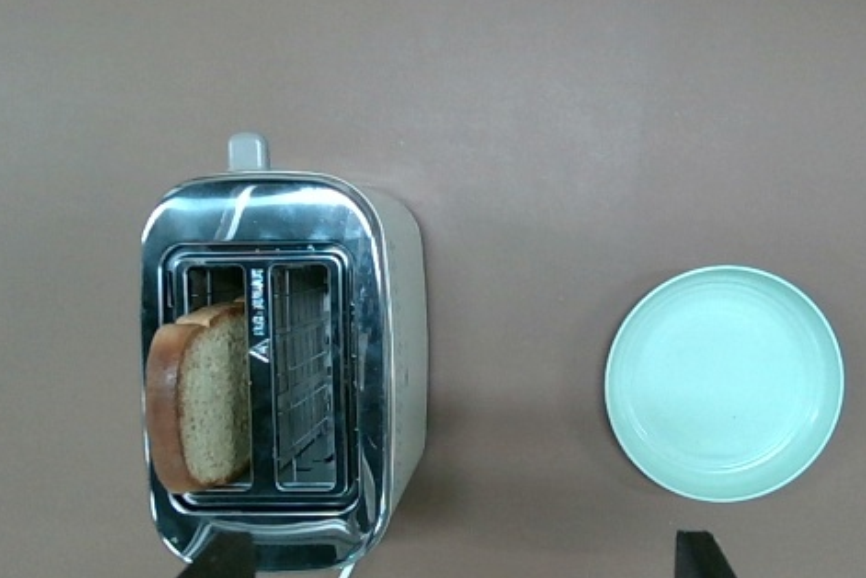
Looking at this photo directly, which side of the picture is the toast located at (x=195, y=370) on, right or left? Answer: left
If the camera image were mistakenly flipped horizontally, would the toast appear to the right or left of the gripper? Answer: right
